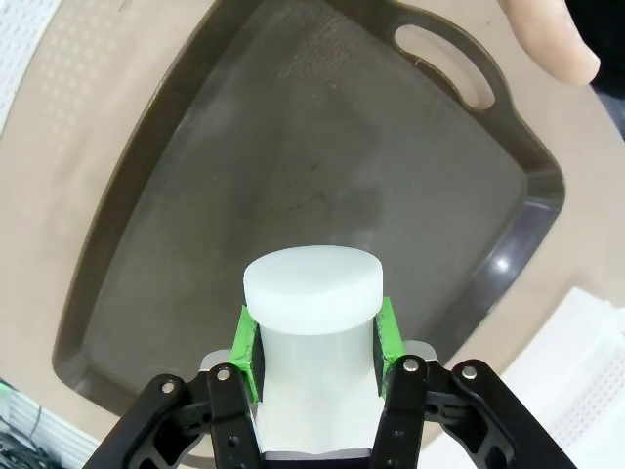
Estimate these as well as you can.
From the camera's viewpoint, the closer of the tray at (294, 176) and the spot at pixel (458, 314) is the tray at (294, 176).
Measured from the camera, the spot at pixel (378, 224) is 25.0 centimetres away.
A string stretched from the tray at (294, 176) to the spot at pixel (378, 224) would measure 6.8 centimetres.
The spot at pixel (129, 270) sits 24.4 centimetres from the camera.
The straight-line distance between the spot at pixel (230, 248) and the spot at pixel (401, 237) is 12.3 centimetres.
